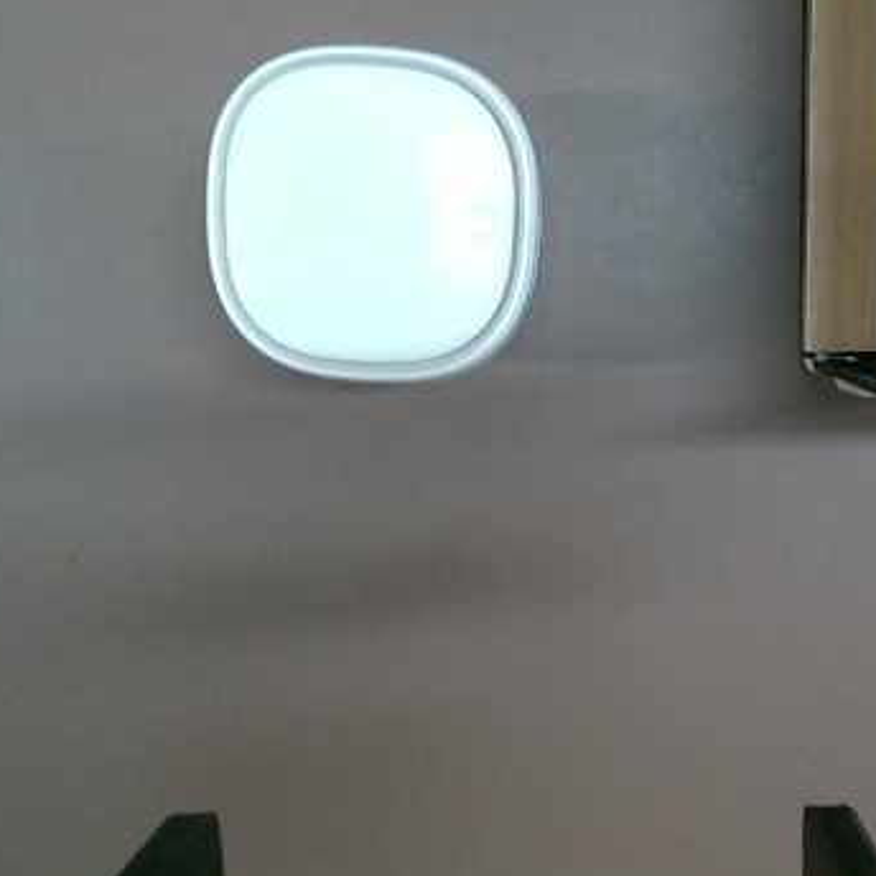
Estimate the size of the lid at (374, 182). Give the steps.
Actual span ~ 13.0 cm
Edge pixels: (374, 47), (374, 383)
Apparent span = 383 - 47 = 336 px
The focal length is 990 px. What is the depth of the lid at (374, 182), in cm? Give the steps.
Depth = focal length * actual span / apparent span = 990 * 13.0 / 336 = 38.3 cm
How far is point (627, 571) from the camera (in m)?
0.558
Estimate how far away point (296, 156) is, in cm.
38.1
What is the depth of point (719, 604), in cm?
56.2
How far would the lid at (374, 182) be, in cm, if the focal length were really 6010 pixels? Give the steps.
Depth = focal length * actual span / apparent span = 6010 * 13.0 / 336 = 232.5 cm
